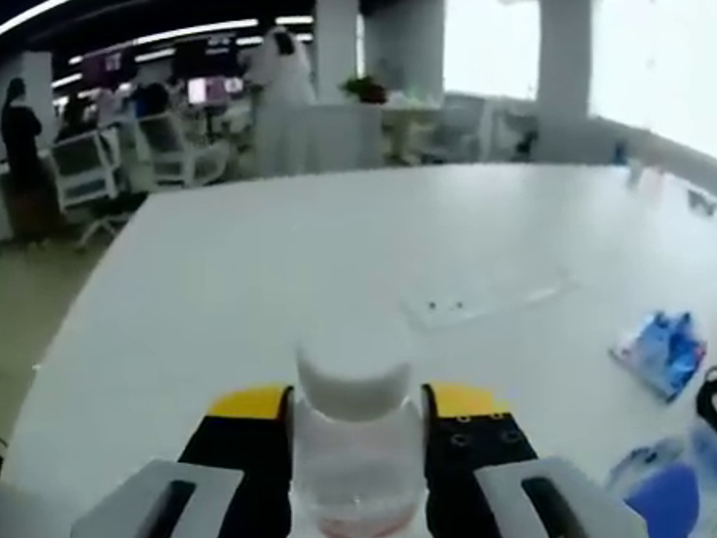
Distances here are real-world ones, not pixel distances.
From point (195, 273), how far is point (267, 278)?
111 mm

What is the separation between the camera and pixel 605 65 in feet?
5.773

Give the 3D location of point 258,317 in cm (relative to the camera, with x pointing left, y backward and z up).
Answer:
(11.2, -37.0, -5.5)

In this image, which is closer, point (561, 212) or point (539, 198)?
point (561, 212)

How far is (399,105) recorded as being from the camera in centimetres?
299.3

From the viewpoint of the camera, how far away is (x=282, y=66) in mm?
1992

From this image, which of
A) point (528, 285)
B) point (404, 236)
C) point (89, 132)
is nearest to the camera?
point (528, 285)

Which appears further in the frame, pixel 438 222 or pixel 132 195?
pixel 132 195

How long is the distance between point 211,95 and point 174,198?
8.166 ft

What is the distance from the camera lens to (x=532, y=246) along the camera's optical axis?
0.515 meters

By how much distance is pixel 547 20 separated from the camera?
2091 mm

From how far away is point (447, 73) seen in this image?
3.814 m

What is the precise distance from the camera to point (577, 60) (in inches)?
78.25

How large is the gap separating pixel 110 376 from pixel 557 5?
3.506m

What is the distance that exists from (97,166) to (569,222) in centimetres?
264.3

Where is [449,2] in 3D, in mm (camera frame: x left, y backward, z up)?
(-1212, -3275, 3375)

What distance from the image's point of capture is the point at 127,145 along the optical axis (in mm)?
2514

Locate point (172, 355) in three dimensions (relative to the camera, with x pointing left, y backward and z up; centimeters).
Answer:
(18.9, -30.7, -9.3)

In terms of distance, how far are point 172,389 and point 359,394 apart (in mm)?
271

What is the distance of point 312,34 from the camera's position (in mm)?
4593

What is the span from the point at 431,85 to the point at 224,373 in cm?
487.6

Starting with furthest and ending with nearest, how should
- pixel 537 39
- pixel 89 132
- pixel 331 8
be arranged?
pixel 331 8 → pixel 537 39 → pixel 89 132

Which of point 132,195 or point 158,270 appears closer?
point 158,270
